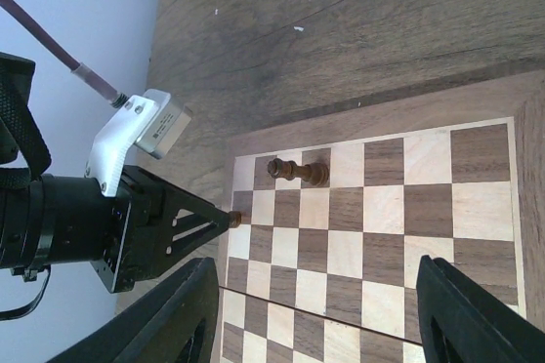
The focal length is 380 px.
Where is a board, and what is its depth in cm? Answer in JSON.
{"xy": [459, 174], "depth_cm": 20.9}
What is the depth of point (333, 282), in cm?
25.9
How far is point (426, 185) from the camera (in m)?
0.22
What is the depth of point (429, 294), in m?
0.09
